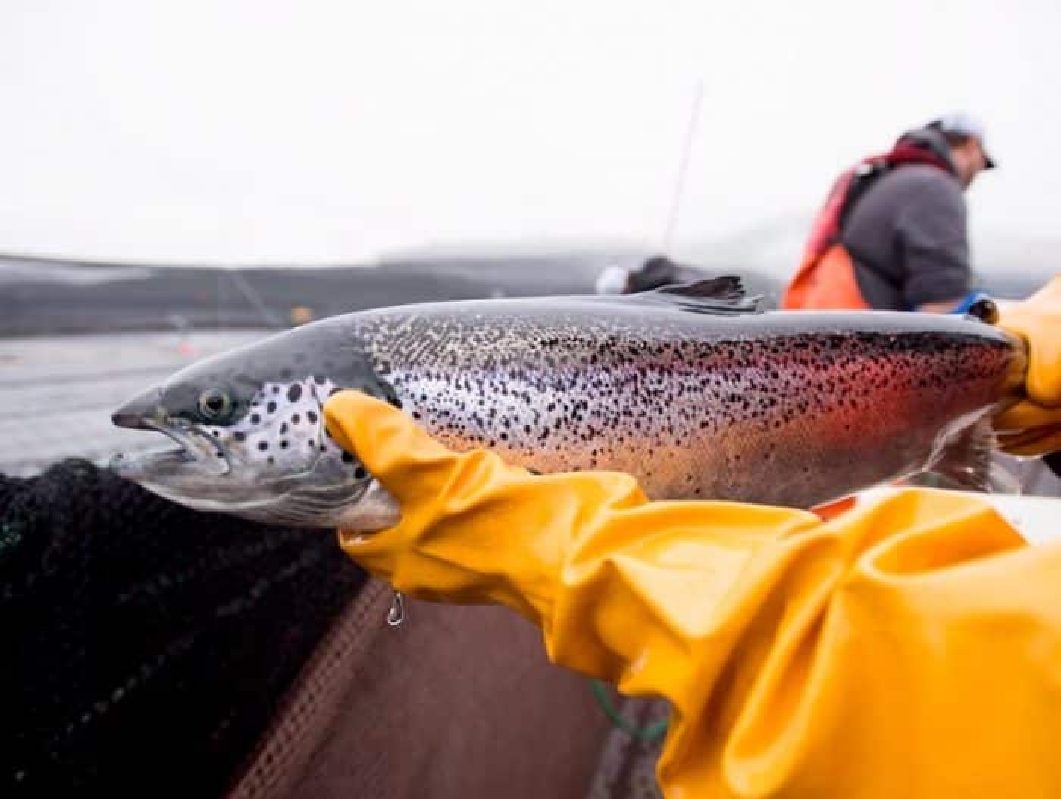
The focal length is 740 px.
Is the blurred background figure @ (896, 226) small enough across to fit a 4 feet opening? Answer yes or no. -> Yes
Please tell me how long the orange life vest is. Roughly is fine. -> 2 feet
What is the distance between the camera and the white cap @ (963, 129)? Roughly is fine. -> 9 feet
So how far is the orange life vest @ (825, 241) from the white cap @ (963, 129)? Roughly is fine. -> 2 feet
